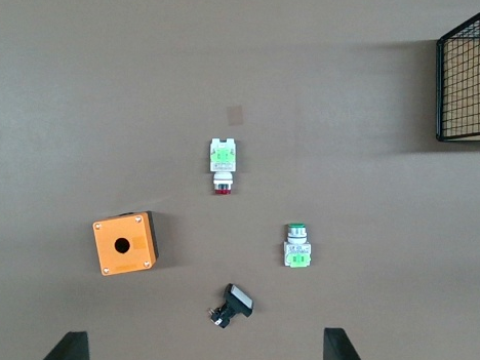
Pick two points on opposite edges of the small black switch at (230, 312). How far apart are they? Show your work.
Physical size ~ 6.6 cm
Edge pixels: (222, 327), (243, 292)
Size in the image = sqrt((243 - 222)**2 + (327 - 292)**2) = 41 px
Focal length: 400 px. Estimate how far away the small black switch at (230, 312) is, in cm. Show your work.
Depth = focal length * physical size / size in the image = 400 * 6.6 / 41 = 64.4 cm
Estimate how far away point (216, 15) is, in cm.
60.3
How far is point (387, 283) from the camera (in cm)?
62.9
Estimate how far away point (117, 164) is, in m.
0.612
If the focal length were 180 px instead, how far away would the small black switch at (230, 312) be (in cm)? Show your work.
Depth = focal length * physical size / size in the image = 180 * 6.6 / 41 = 29.0 cm
